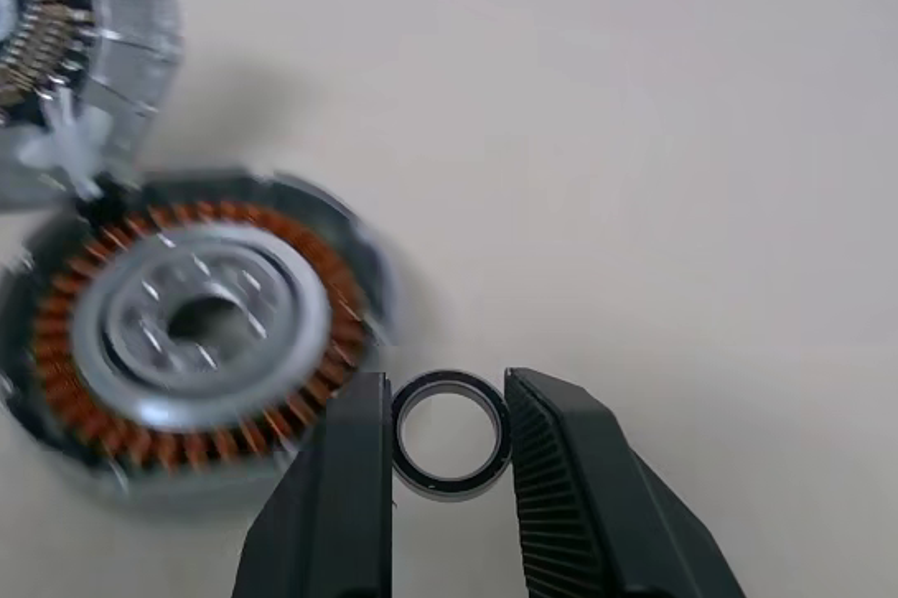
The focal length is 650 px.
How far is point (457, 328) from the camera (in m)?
0.177
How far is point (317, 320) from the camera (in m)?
0.154
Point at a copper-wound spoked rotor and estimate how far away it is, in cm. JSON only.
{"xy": [139, 392], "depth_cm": 13.9}
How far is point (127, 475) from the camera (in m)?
0.131
